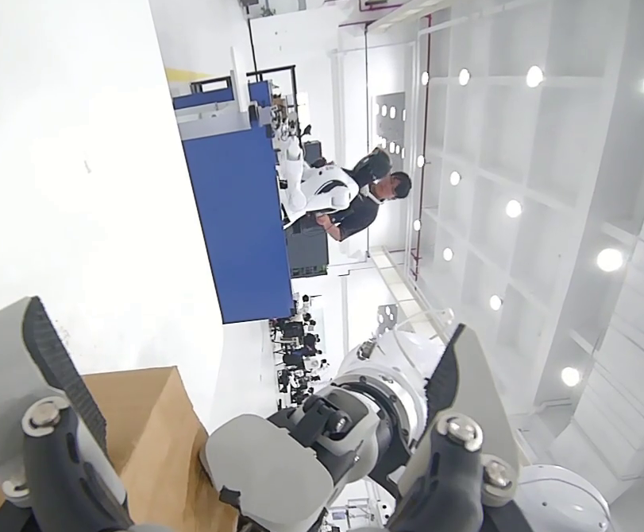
Query: Could you check if the spot at pixel <479, 369> is closer to the camera than 7 cm?
Result: nope
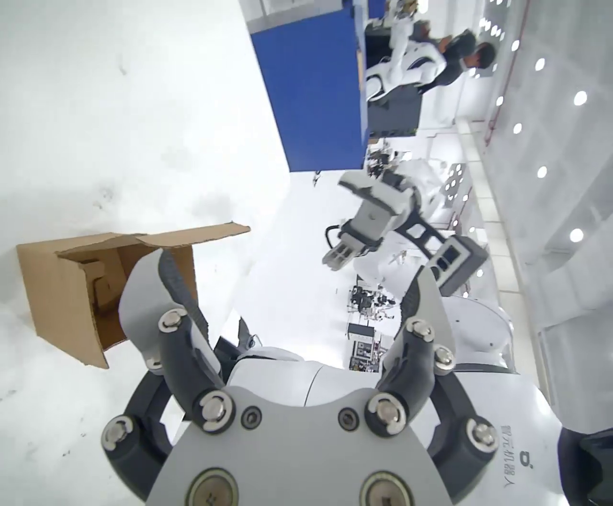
Query: Could you check if the spot at pixel <534, 109> is closer to the camera than 770 cm?
Result: yep
